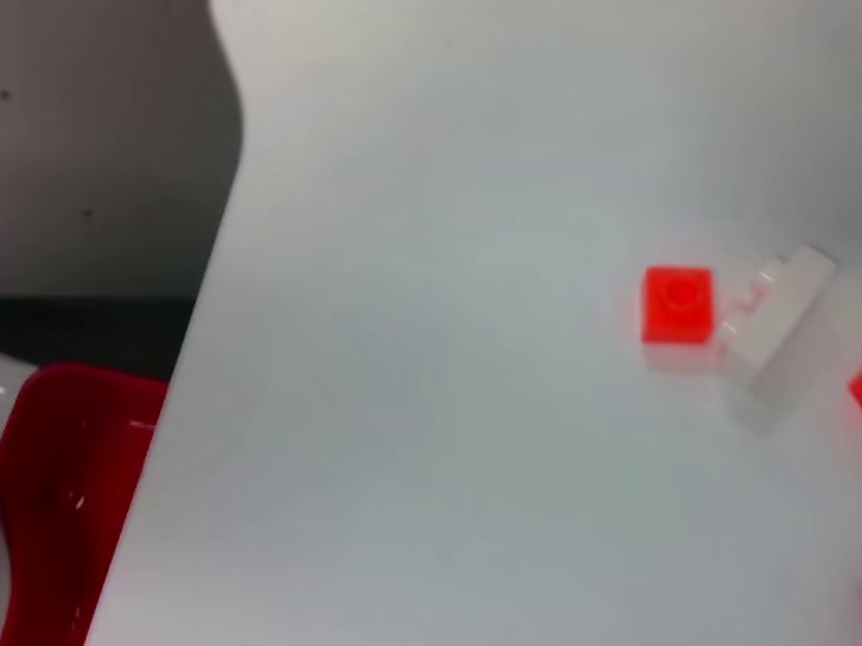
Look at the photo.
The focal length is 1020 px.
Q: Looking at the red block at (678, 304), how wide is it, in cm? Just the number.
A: 1.6
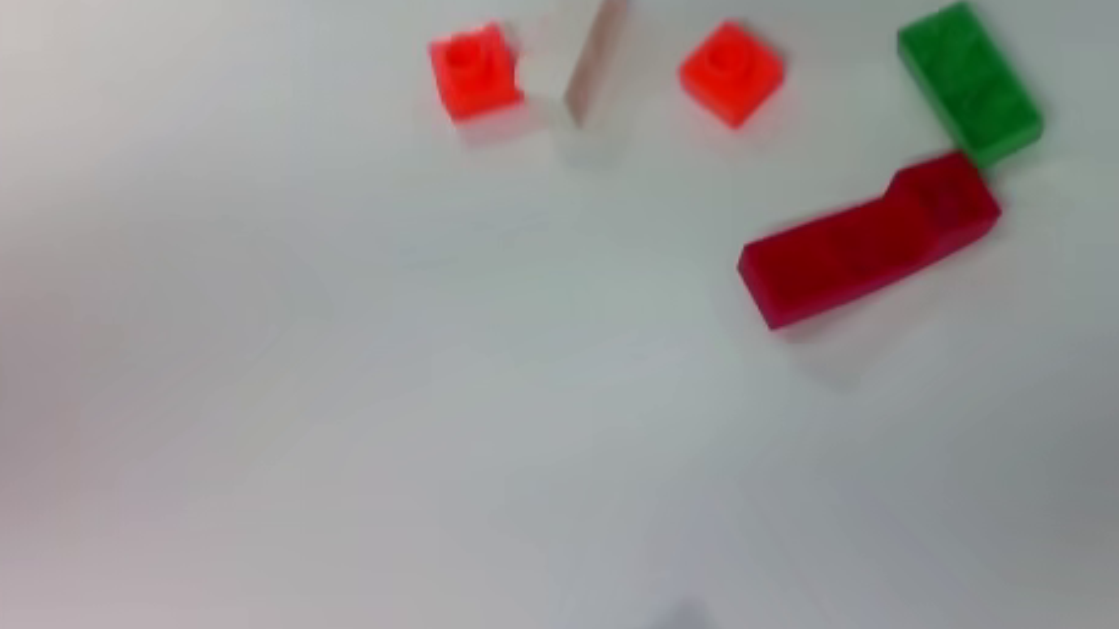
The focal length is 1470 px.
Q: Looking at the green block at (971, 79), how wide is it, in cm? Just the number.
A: 1.7
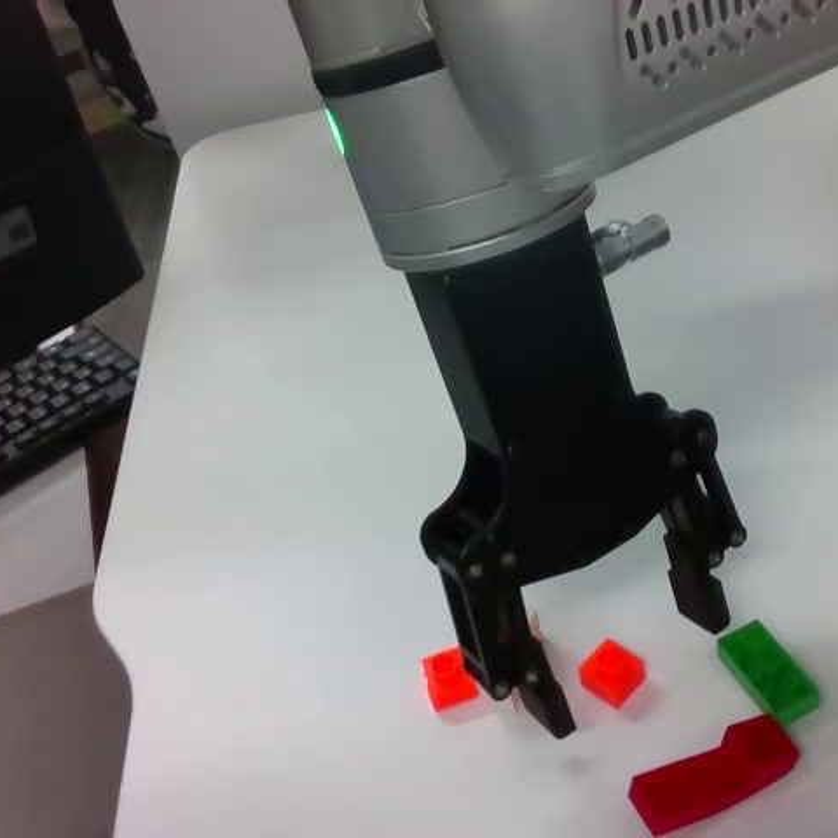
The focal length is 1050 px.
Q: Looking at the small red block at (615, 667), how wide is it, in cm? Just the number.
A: 1.9
